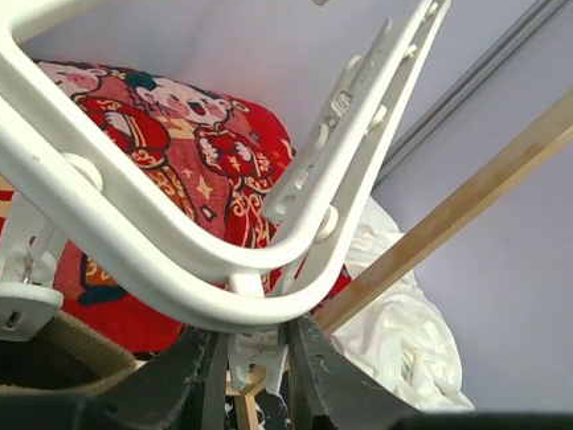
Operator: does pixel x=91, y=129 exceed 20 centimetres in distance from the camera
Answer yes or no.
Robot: No.
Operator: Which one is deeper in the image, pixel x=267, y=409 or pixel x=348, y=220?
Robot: pixel x=267, y=409
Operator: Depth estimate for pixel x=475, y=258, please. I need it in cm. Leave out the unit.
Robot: 91.9
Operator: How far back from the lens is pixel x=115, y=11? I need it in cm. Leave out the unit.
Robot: 58.9
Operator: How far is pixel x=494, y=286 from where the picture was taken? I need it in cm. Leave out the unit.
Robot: 88.7
